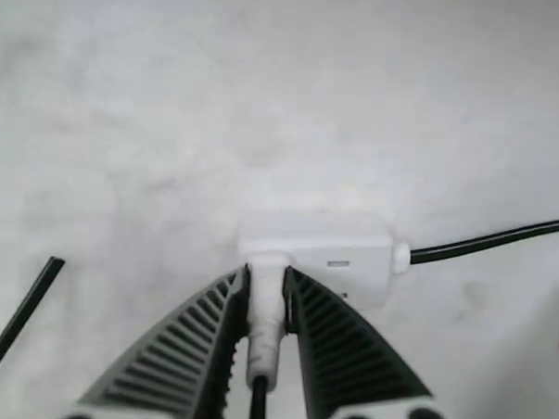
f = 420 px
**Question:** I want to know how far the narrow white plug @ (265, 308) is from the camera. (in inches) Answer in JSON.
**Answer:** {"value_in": 4.8}

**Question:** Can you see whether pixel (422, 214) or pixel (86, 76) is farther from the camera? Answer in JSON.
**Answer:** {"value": "pixel (422, 214)"}

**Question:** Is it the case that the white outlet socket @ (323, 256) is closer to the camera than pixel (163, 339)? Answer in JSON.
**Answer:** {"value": false}

